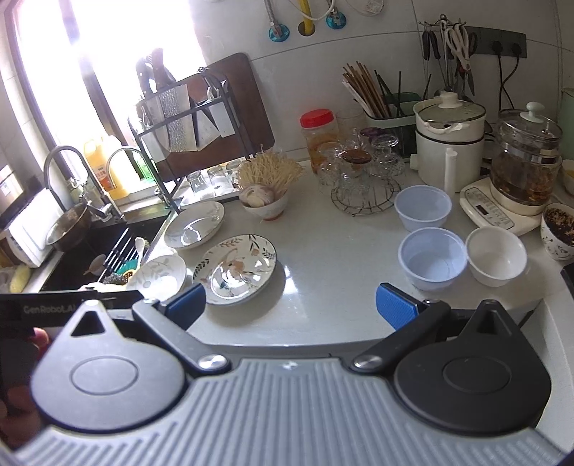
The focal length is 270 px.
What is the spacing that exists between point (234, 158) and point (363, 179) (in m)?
0.395

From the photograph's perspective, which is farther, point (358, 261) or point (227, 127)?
point (227, 127)

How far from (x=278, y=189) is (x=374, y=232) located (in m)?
0.231

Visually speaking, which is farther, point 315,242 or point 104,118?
point 104,118

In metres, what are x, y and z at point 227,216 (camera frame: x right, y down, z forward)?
(-0.173, -0.014, 0.706)

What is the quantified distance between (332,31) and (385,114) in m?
0.270

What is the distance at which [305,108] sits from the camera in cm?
71.9

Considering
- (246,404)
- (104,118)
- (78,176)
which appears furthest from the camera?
(78,176)

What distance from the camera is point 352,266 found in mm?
470

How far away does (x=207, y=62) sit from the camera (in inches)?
25.39

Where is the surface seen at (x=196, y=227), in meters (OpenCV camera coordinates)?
(-0.262, 0.016, 0.704)

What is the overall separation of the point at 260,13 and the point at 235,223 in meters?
0.579

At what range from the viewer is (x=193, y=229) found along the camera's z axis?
2.297 feet

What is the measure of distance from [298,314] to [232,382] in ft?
1.289

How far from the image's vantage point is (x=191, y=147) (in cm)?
66.6

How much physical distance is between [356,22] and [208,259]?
70.4cm

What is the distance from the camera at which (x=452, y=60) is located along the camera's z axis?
0.489 meters

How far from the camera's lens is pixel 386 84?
64.3 cm

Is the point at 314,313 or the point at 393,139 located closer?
the point at 314,313

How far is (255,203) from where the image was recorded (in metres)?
0.583

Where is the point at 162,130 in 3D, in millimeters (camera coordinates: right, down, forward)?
(-345, -245, 622)

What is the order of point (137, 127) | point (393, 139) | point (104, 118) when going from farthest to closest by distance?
1. point (104, 118)
2. point (137, 127)
3. point (393, 139)

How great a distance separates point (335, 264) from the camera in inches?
19.09
